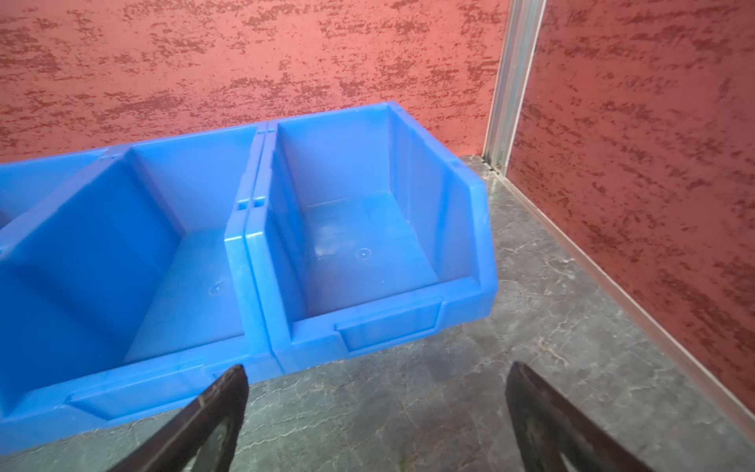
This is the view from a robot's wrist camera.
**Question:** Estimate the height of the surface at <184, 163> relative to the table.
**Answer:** It's 8.6 centimeters up.

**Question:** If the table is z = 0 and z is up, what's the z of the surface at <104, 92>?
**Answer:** It's 13.6 centimeters up.

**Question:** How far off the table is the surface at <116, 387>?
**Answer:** It's 5.6 centimeters up.

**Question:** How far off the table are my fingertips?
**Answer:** The drop is 10.5 centimeters.

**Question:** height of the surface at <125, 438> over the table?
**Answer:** Its height is 0.0 centimeters.

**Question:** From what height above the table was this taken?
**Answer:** It's 20.4 centimeters up.

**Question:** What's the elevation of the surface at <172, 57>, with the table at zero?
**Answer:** Its height is 16.6 centimeters.

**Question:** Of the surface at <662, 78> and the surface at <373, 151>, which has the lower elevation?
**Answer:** It's the surface at <373, 151>.

